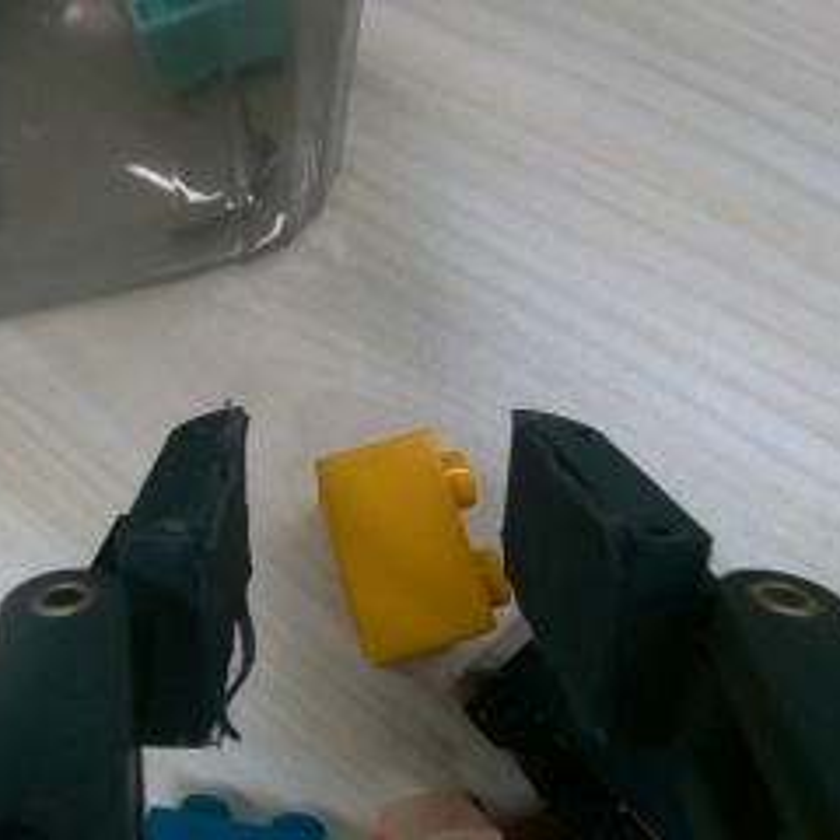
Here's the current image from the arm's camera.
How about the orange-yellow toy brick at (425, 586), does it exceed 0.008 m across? yes
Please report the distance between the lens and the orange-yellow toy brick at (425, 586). approx. 112 mm
